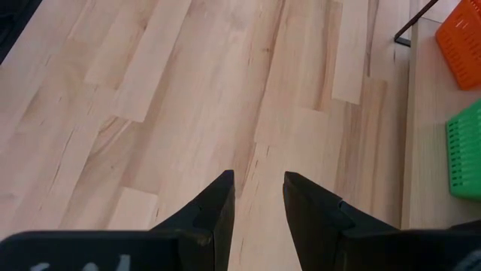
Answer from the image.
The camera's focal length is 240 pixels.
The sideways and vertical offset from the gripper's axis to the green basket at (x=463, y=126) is 236 mm right and 27 mm down.
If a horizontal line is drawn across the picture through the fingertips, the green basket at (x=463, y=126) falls above it.
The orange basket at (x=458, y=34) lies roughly 348 mm from the fingertips.
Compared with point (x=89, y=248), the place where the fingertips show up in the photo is higher.
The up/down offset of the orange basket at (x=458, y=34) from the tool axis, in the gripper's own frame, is 70 mm up.
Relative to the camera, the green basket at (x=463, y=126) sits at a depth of 266 mm.
